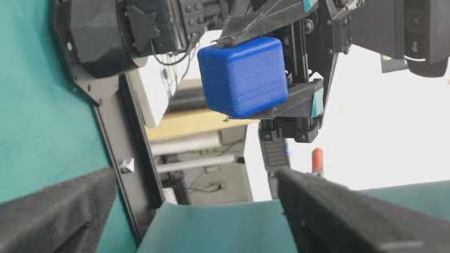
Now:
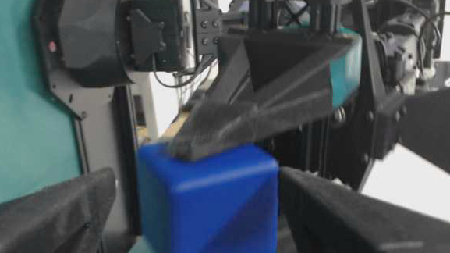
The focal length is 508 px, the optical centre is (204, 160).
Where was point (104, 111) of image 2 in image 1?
[115, 98]
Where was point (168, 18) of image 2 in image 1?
[158, 8]
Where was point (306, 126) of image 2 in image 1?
[288, 38]
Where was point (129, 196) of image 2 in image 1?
[143, 173]
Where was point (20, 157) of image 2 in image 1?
[59, 139]
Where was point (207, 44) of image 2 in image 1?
[193, 25]
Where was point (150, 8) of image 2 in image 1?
[142, 2]
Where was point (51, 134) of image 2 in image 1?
[78, 120]
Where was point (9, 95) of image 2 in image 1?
[44, 89]
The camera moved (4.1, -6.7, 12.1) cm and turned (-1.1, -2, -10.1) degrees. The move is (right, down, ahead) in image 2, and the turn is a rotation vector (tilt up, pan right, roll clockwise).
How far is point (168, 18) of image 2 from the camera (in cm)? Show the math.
Same point in image 1: (158, 8)
Lens distortion: small
Without the rotation = (158, 8) rotated by (1.1, 2, 10.1) degrees = (204, -7)
Parallax in x = 204 - 168 = 36 px
Pixels from centre = 204 - 204 = 0 px
Depth = (focal length · move right - pixels from centre · move ahead) / parallax = (508 · 4.1 - 0 · 12.1) / 36 = (2082.8 - 0) / 36 = 2082.8 / 36 = 57.9 cm
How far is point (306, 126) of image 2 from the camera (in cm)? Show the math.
Same point in image 1: (288, 38)
Lens distortion: small
Without the rotation = (288, 38) rotated by (1.1, 2, 10.1) degrees = (328, 45)
Parallax in y = 45 - 126 = -81 px
Pixels from centre = 45 - 160 = -115 px
Depth = (focal length · move down - pixels from centre · move ahead) / parallax = (508 · (-6.7) - (-115) · 12.1) / (-81) = (-3403.6 - (-1391.5)) / (-81) = -2012.1 / (-81) = 24.8 cm
